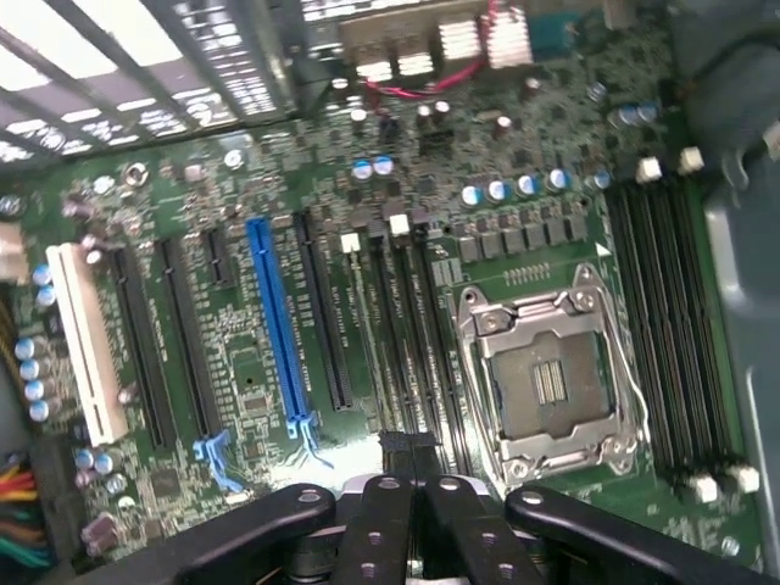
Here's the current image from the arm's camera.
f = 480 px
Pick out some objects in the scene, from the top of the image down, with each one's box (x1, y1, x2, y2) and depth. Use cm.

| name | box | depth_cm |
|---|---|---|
| red wire | [366, 0, 497, 100] | 21.2 |
| green motherboard | [4, 18, 762, 567] | 21.1 |
| black memory slot | [667, 182, 732, 458] | 22.5 |
| black memory slot | [648, 183, 713, 464] | 22.6 |
| black memory slot | [607, 190, 681, 483] | 22.8 |
| black memory slot | [292, 211, 353, 412] | 21.2 |
| blue expansion slot | [246, 217, 317, 457] | 20.9 |
| black memory slot | [413, 225, 473, 475] | 22.0 |
| black expansion slot | [200, 228, 235, 288] | 20.8 |
| black memory slot | [369, 236, 419, 433] | 22.2 |
| black memory slot | [155, 239, 222, 436] | 21.2 |
| white expansion slot | [46, 244, 128, 446] | 20.2 |
| black memory slot | [392, 244, 441, 440] | 21.8 |
| black memory slot | [107, 249, 177, 448] | 21.1 |
| black memory slot | [350, 254, 397, 430] | 22.3 |
| metal CPU socket | [457, 264, 647, 489] | 22.6 |

